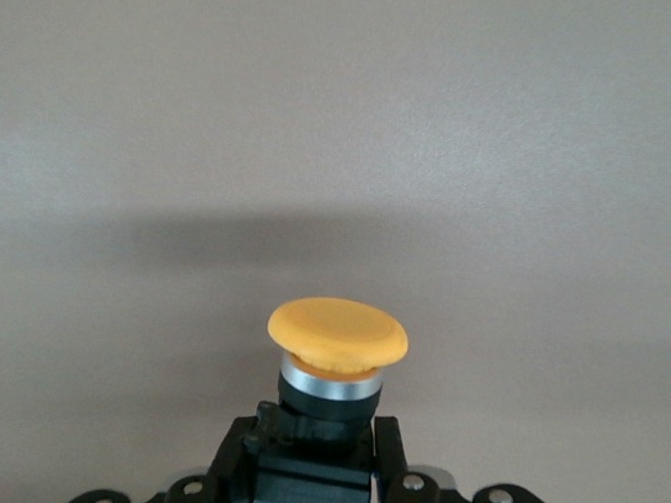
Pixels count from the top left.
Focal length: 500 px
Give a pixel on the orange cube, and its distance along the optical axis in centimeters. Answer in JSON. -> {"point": null, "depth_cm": null}
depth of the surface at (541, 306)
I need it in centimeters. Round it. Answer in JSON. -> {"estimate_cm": 26}
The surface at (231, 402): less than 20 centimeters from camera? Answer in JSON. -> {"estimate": false}
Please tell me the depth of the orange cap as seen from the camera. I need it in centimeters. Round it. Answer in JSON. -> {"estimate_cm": 13}
